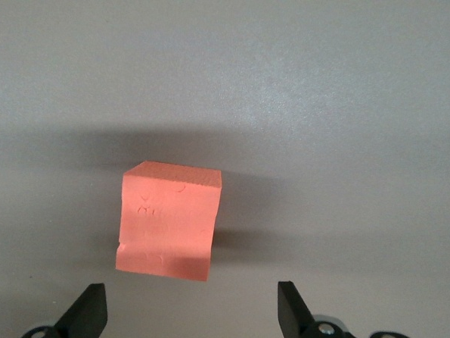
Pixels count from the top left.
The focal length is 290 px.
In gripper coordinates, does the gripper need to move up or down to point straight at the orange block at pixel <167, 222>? You'd move up.
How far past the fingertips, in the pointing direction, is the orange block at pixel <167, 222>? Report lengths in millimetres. About 22 millimetres along the axis.
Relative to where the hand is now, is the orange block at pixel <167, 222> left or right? The answer is left.
